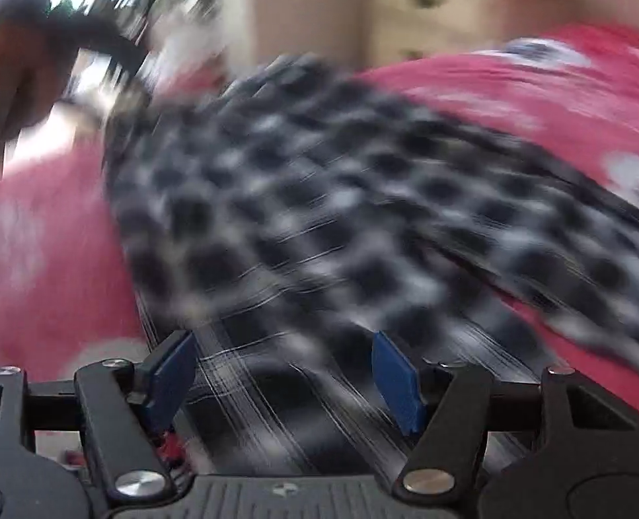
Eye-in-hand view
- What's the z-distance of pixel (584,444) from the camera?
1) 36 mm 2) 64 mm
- 2) 64 mm
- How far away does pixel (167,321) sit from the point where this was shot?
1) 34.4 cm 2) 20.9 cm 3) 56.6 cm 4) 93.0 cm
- 1) 34.4 cm
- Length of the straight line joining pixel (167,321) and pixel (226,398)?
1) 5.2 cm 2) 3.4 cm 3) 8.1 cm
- 3) 8.1 cm
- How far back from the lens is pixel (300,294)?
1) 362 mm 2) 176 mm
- 1) 362 mm
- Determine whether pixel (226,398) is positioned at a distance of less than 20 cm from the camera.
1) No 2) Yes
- 1) No
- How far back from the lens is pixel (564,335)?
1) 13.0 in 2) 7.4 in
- 1) 13.0 in
